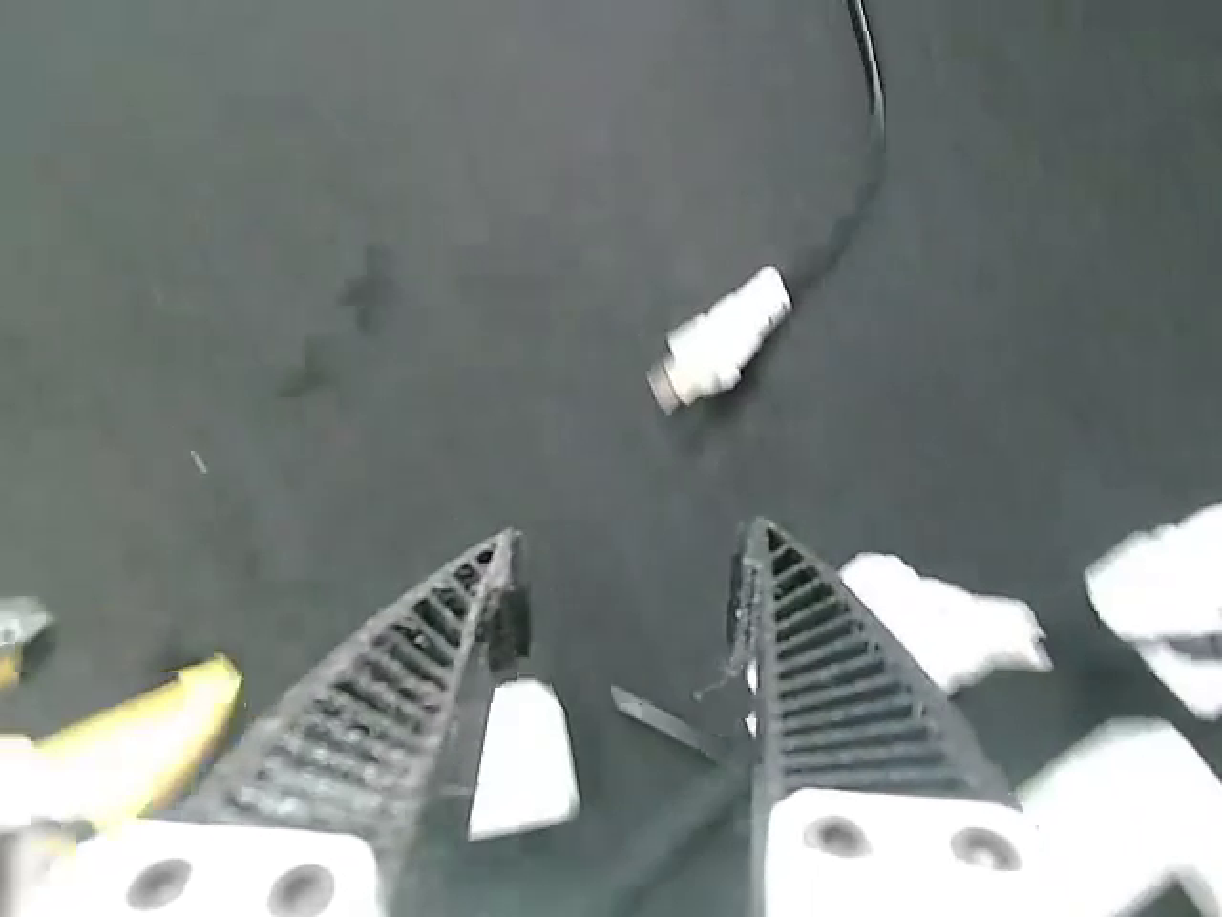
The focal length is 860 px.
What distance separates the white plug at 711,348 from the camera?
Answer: 27.2 centimeters
